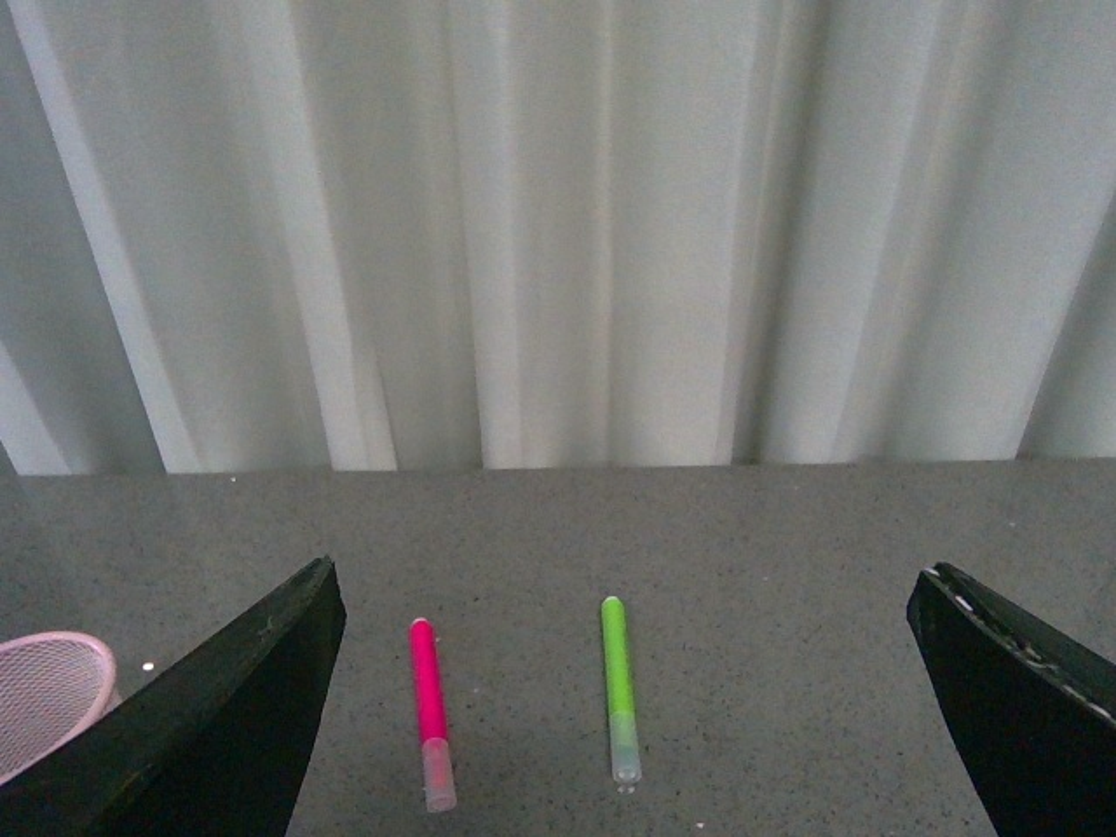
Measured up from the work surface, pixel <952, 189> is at 0.249 m.
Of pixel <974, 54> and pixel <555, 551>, pixel <555, 551> is lower.
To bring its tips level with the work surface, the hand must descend 0.286 m.
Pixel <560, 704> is 0.000 m above the work surface.
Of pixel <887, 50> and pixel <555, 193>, pixel <555, 193> is lower.
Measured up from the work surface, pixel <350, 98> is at 0.320 m.
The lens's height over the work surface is 0.355 m.
